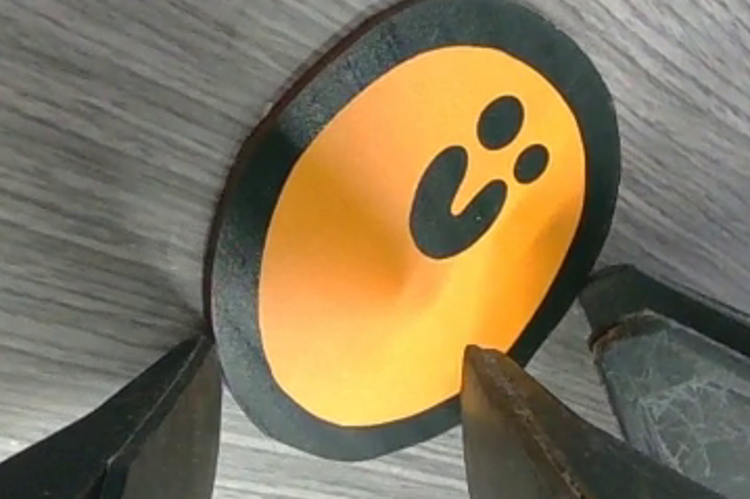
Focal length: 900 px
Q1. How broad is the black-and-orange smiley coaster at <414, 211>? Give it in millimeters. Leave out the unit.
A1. 83

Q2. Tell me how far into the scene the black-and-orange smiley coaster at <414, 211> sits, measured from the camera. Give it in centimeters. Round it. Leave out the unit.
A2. 15

